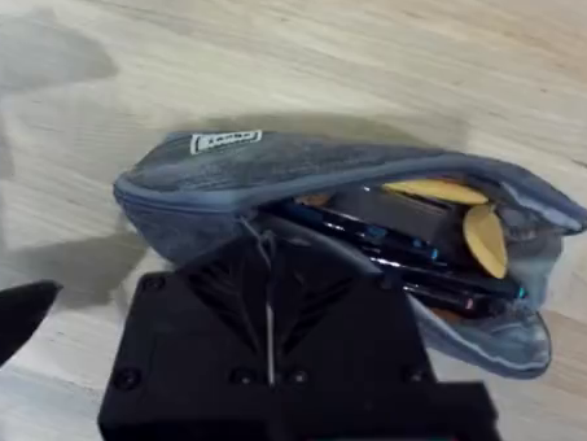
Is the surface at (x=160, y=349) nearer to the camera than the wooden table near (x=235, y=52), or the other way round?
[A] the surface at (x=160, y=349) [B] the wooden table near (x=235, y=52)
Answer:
A
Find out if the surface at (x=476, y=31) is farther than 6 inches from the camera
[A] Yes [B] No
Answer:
A
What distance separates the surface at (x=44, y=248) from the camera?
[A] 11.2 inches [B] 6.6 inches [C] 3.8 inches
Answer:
A
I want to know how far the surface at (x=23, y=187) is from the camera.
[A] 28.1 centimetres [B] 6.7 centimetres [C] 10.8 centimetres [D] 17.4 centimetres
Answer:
A
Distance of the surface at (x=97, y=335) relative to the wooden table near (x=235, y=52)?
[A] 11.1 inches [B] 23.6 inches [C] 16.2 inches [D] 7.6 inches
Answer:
D
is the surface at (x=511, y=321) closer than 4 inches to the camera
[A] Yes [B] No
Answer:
B
